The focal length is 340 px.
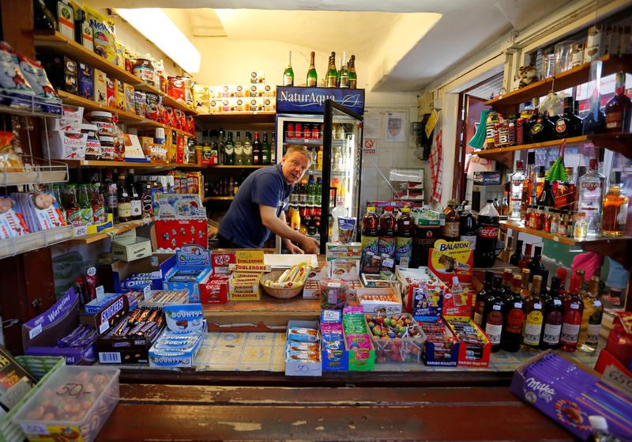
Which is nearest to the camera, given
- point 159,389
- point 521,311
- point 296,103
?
point 159,389

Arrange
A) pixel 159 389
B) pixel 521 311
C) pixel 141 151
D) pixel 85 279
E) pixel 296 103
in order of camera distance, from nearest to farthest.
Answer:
1. pixel 159 389
2. pixel 521 311
3. pixel 85 279
4. pixel 141 151
5. pixel 296 103

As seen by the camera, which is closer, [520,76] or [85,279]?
[85,279]

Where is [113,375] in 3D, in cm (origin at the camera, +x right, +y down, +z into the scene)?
(-76, 58, 128)

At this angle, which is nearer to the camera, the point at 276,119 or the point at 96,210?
the point at 96,210

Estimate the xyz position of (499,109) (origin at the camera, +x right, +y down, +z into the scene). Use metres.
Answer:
(1.58, -0.96, 2.94)

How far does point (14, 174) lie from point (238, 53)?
187 inches

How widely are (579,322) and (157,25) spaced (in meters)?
4.24

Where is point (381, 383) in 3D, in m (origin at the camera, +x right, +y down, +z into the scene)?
(0.27, 0.68, 1.42)

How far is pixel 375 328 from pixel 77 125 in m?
2.03

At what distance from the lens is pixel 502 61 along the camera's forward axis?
10.6 feet

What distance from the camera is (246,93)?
461cm

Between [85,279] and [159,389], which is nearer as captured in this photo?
[159,389]

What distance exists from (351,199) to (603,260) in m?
2.63

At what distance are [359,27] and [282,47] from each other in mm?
1397

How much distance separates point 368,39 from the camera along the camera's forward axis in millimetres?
4820

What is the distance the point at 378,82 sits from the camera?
4914mm

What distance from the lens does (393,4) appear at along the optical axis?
101 inches

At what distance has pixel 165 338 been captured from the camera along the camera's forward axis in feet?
5.08

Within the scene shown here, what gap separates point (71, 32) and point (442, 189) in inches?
168

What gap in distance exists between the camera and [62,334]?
1548 millimetres

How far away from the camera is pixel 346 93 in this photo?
14.2 feet

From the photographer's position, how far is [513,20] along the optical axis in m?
2.76
